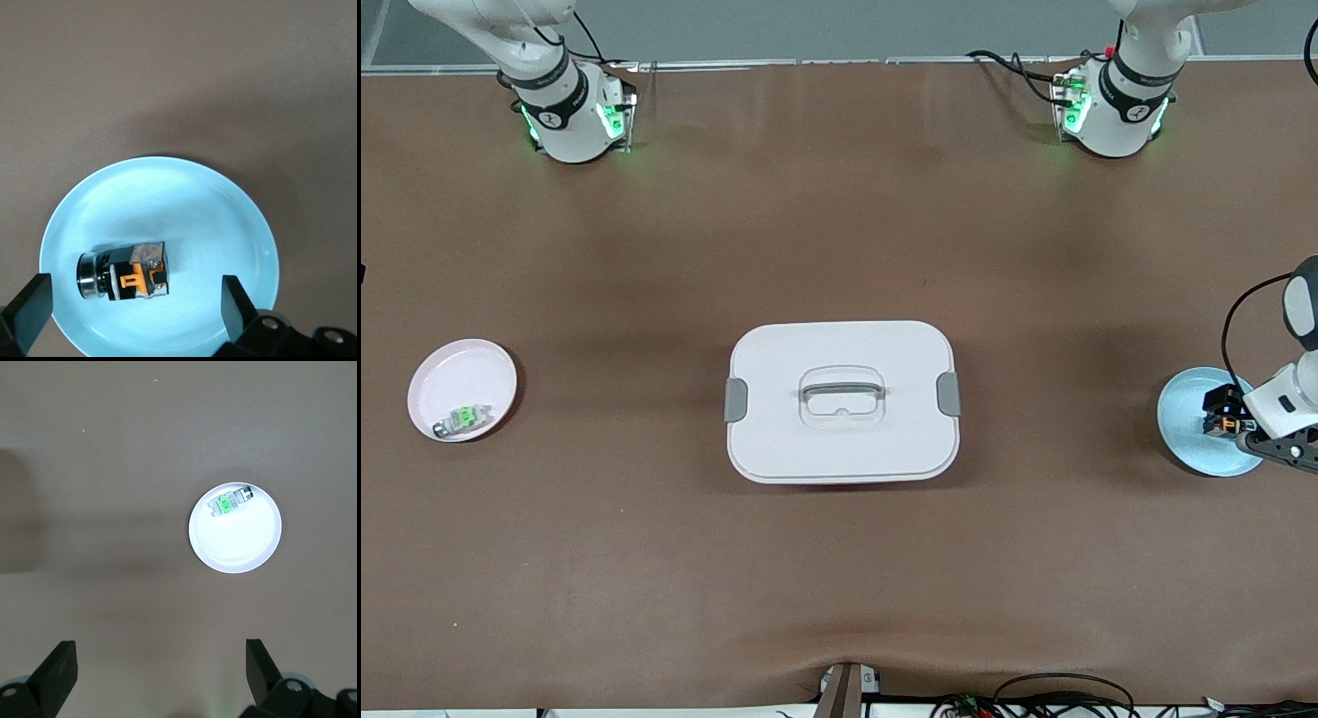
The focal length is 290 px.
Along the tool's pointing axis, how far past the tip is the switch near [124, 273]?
4.1cm
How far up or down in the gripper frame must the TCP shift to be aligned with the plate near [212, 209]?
up by 3.5cm
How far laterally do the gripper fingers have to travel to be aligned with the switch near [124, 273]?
left by 1.1cm
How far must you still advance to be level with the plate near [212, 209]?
6.4cm
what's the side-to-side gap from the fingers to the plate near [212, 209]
right by 5.5cm
